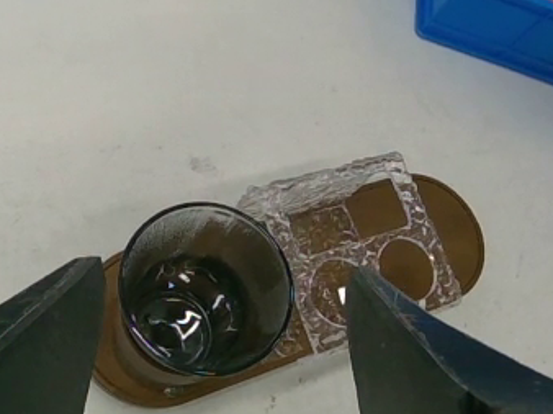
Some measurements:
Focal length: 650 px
### Depth estimate for the spot at (290, 66), please.
[1] 53.1 cm [2] 27.7 cm
[1]

### State how much farther from the camera the spot at (498, 95) is than the spot at (318, 405).
[1] 16.9 cm [2] 31.4 cm [3] 58.4 cm
[1]

### Between the spot at (290, 66) and the spot at (49, 297), how far is it?
[1] 28.7 cm [2] 44.0 cm
[2]

